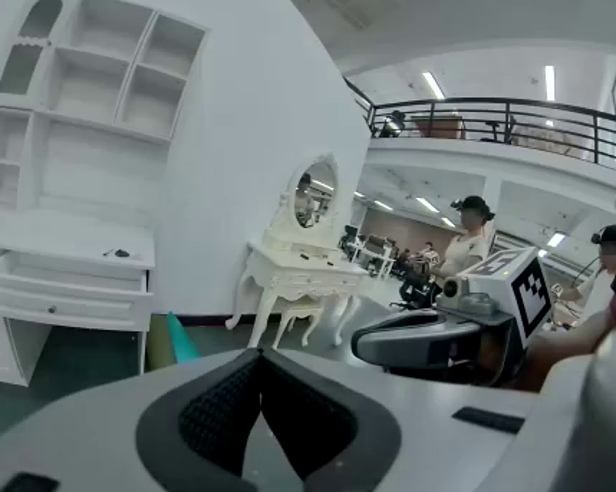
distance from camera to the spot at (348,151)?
1941 millimetres
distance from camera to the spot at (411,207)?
5424 millimetres
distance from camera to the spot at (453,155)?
3243 millimetres
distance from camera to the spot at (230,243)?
1486 millimetres
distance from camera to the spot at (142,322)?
535 millimetres
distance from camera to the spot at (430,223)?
5444 millimetres
